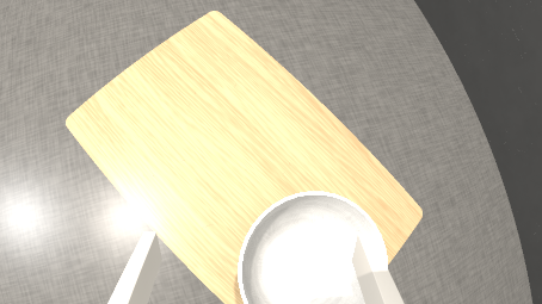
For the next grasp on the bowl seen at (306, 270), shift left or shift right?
My answer: right.
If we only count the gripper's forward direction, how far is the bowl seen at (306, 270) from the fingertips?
12.1 centimeters from the fingertips.
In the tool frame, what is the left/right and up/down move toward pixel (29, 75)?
Adjust 27.2 centimeters left and 5.5 centimeters up.
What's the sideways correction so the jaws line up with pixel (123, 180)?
It comes to 13.1 centimeters left.
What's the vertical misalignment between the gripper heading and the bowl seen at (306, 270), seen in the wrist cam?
Looks like 13.0 centimeters down.
